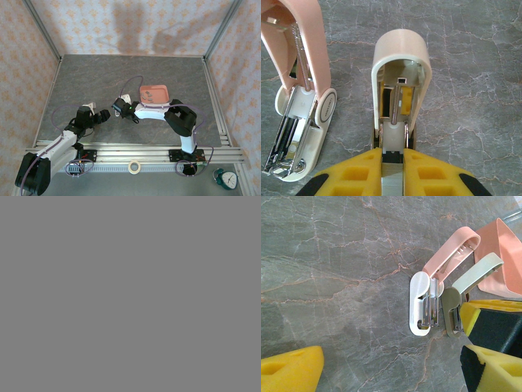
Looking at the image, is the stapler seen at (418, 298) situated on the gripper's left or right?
Right!
